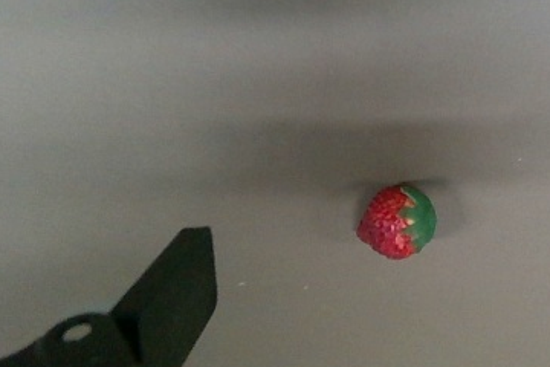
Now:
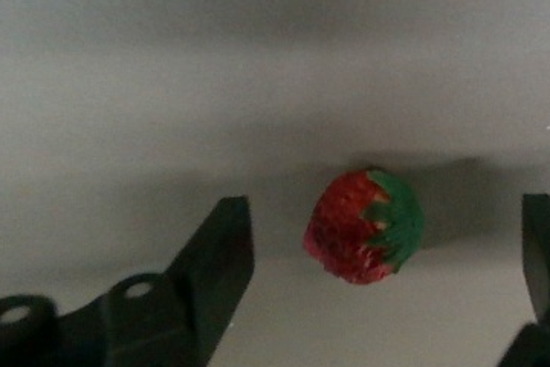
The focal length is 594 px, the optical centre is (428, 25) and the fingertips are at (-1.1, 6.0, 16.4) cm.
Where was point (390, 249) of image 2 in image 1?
[416, 237]
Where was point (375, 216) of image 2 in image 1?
[406, 215]
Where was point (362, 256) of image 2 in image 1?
[397, 241]
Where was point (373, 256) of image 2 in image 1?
[405, 241]
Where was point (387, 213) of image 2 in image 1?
[414, 213]
